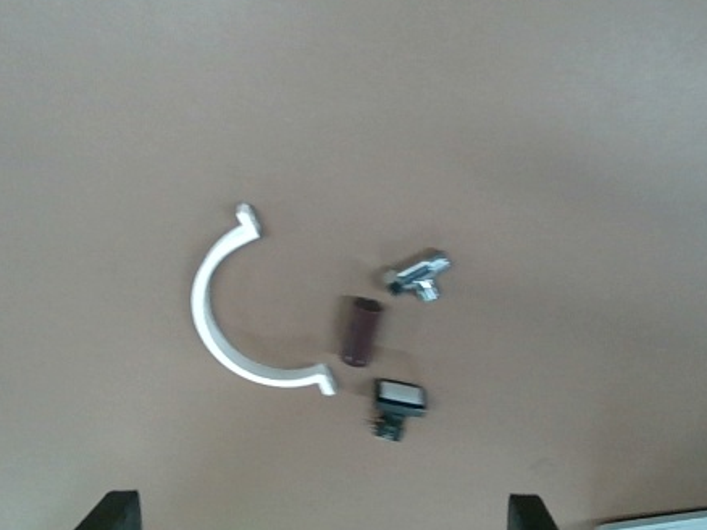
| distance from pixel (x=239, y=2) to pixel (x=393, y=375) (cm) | 37 |
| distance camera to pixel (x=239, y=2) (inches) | 20 |
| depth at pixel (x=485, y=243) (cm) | 58 |
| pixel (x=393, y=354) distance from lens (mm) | 618 |
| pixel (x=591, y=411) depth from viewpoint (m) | 0.64 |
